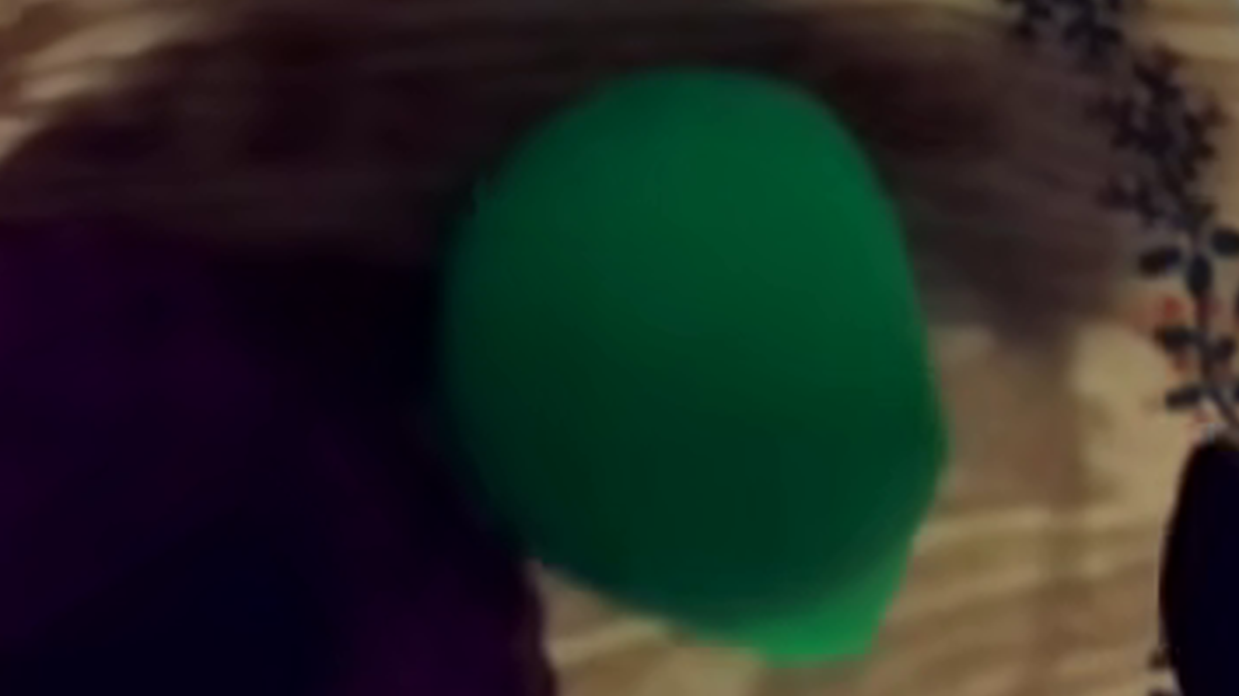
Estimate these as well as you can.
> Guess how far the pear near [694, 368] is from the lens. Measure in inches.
5.5 in from the camera.
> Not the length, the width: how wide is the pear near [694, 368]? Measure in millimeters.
Something like 60 mm.
